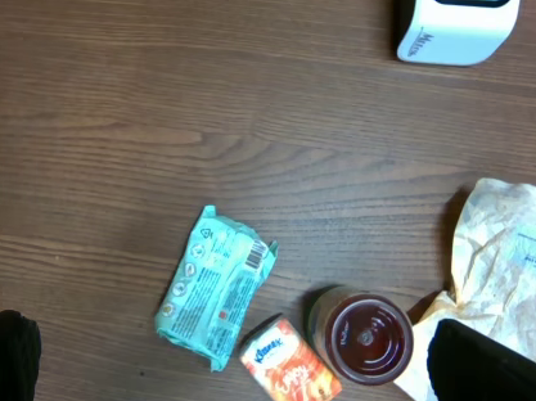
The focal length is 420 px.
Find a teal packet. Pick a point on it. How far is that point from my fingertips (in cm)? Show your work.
Where the fingertips would meet: at (226, 337), depth ≈ 9.5 cm
Teal packet: at (226, 261), depth ≈ 36.7 cm
Ahead = object depth - fingertip depth = 36.7 - 9.5 = 27.2 cm
Right of the fingertips ≈ -0.2 cm
Down from the fingertips ≈ 2.9 cm
Total distance = √(ahead² + right² + down²) = √(27.2² + (-0.2)² + 2.9²) = 27.4 cm
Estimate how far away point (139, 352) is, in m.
0.37
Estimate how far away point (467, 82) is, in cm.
41.4
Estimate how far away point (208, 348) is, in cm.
34.3
